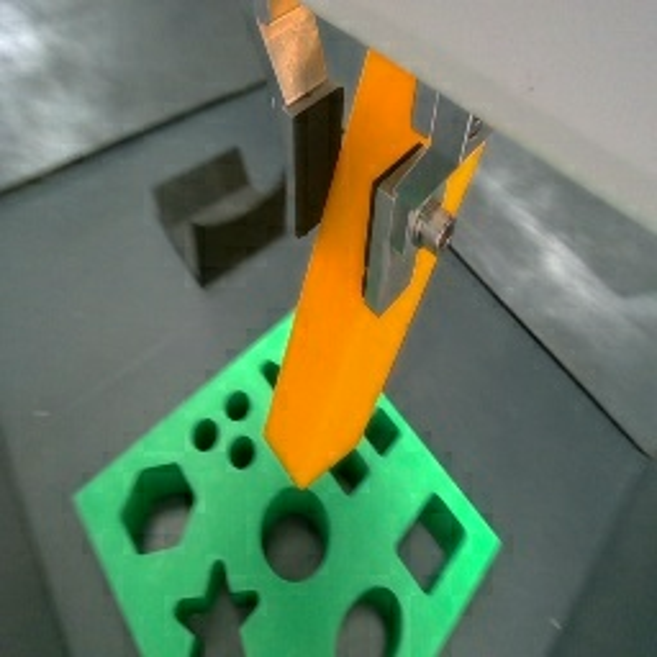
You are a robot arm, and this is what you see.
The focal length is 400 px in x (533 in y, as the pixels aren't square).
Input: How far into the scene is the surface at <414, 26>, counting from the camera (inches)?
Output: 2.8 inches.
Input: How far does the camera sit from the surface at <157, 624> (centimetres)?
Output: 26.1 centimetres.
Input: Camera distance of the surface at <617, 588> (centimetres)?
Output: 32.5 centimetres.
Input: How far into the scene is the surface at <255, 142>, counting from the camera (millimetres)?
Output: 582 millimetres.
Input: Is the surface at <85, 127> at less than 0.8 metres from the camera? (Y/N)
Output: Y.
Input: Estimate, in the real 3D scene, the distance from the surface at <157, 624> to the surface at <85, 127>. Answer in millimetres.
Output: 469 millimetres.
